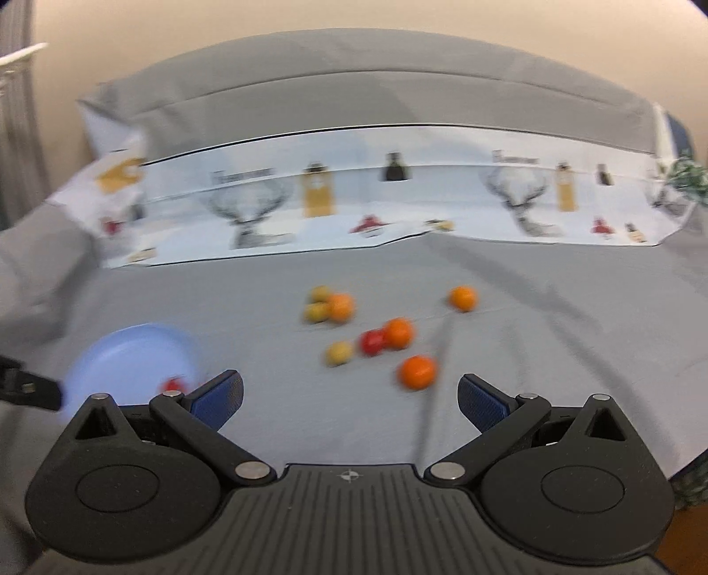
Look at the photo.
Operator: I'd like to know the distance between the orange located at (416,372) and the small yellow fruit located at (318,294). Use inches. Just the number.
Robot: 7.5
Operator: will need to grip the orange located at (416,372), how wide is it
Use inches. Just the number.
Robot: 1.6
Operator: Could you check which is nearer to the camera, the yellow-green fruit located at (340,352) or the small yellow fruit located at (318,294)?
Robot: yellow-green fruit
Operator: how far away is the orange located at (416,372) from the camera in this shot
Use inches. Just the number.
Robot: 13.3
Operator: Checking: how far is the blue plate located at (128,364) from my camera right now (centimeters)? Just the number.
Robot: 35.3
